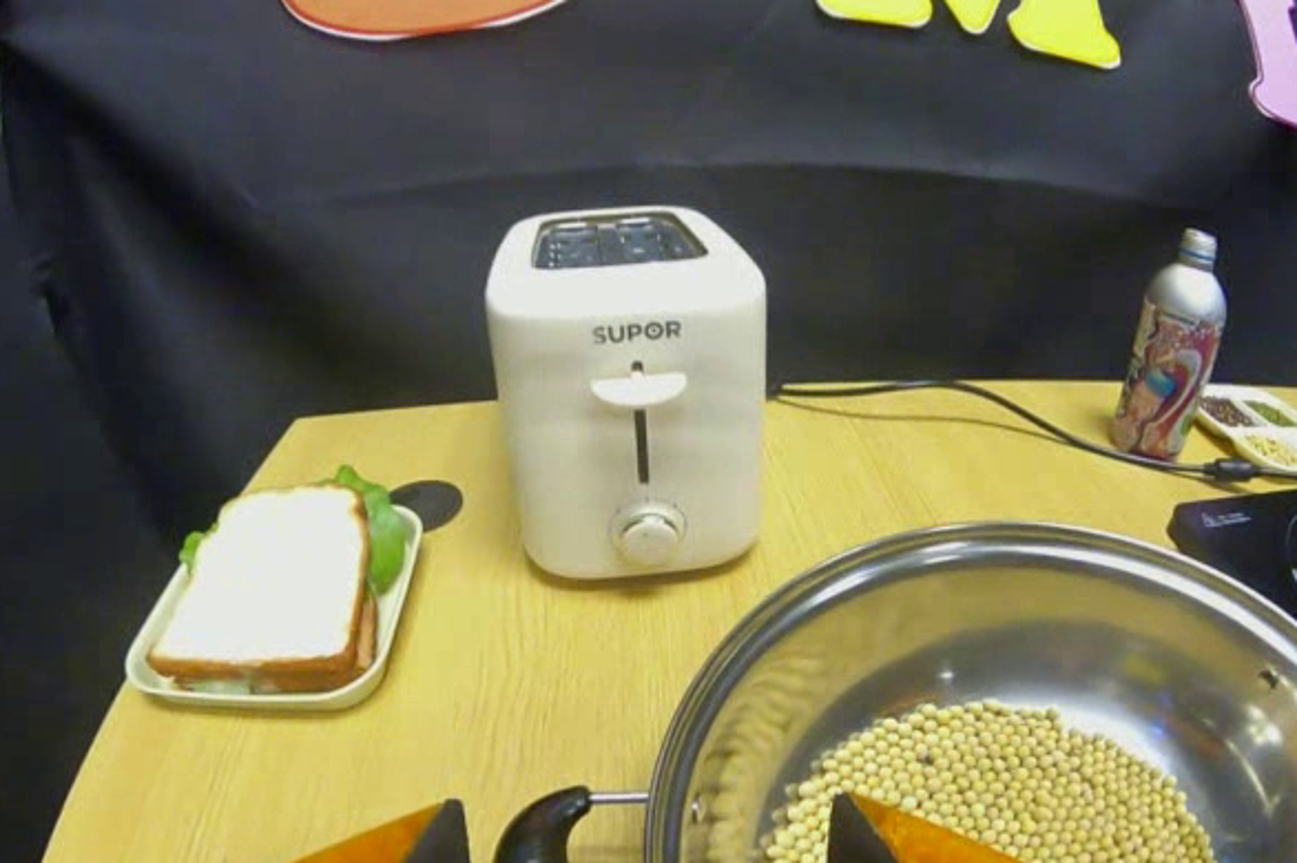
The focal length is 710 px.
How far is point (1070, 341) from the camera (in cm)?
62.7
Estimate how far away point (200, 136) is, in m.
0.384
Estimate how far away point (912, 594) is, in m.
0.243
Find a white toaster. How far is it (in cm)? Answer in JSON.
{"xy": [623, 284], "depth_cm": 25.7}
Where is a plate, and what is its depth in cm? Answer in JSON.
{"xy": [149, 682], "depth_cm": 24.7}
